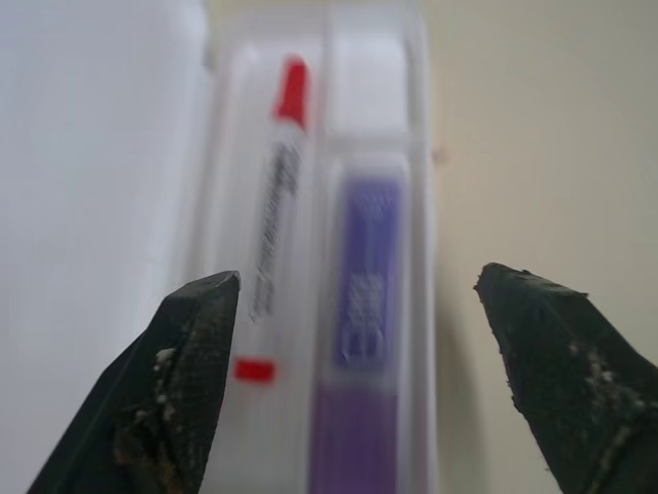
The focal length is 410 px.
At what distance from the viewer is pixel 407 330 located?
0.448 feet

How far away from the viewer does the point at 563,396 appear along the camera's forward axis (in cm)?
7.0

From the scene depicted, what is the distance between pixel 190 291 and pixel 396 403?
0.077 metres

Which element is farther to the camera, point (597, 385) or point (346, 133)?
point (346, 133)

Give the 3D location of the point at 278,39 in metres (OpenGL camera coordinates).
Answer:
(-0.023, 0.095, -0.182)

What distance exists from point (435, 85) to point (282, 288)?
104 millimetres

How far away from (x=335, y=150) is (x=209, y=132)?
56 millimetres

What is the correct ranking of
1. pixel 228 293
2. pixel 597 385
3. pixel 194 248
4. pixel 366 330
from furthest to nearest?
pixel 194 248 → pixel 366 330 → pixel 228 293 → pixel 597 385

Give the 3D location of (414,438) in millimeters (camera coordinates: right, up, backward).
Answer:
(27, -60, -127)

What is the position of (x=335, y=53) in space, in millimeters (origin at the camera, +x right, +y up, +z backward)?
(3, 85, -176)

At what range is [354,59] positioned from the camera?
174mm

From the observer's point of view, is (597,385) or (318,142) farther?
(318,142)

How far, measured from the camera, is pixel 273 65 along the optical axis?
178 mm

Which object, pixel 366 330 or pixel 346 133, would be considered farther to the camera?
pixel 346 133

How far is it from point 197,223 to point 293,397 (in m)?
0.076

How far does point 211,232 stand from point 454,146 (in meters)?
0.101

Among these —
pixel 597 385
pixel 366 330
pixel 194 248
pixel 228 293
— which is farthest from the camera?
pixel 194 248

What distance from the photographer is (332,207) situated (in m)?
0.153

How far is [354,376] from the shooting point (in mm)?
129

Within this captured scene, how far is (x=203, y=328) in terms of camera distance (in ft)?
0.252

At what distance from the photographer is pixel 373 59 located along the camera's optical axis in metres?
0.173

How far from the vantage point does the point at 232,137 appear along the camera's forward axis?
17.0cm

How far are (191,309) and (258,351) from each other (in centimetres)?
6.8
